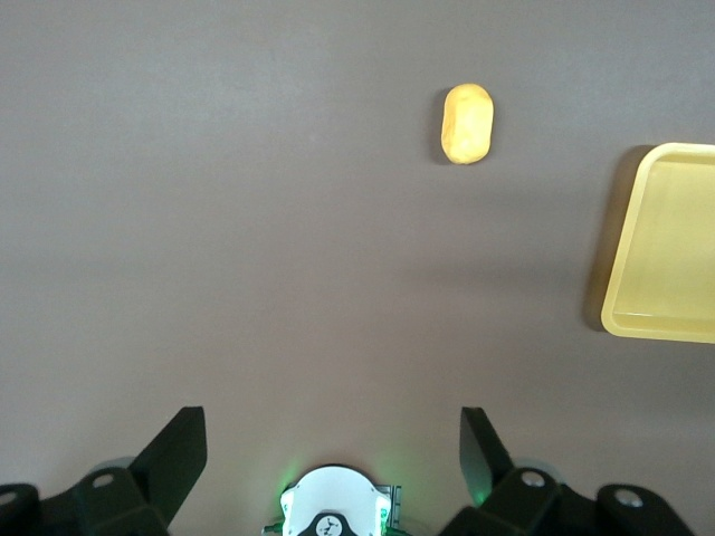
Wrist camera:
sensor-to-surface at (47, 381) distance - 719 mm
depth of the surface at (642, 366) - 639 mm
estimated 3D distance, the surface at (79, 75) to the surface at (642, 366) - 890 mm
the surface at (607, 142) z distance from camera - 550 mm
